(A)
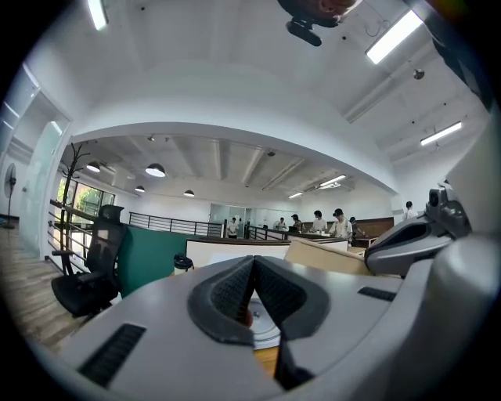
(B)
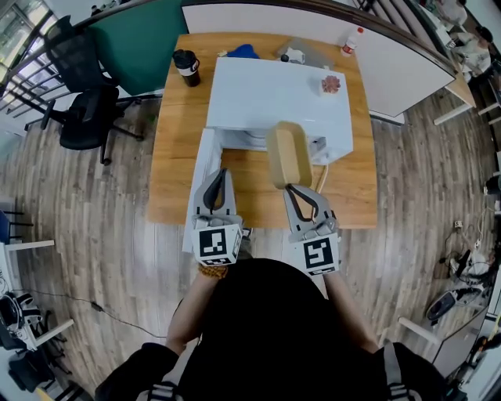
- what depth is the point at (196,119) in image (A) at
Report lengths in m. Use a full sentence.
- Along the camera's viewing axis, the point at (196,119) in image (A) is 1.08 m out.
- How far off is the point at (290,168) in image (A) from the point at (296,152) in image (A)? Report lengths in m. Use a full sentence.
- Taking depth into account, the point at (296,152) in image (A) and the point at (290,168) in image (A) are 2.71 m apart.
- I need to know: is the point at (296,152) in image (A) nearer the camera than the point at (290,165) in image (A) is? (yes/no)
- yes
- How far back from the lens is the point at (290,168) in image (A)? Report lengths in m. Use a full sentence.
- Along the camera's viewing axis, the point at (290,168) in image (A) is 4.01 m out.
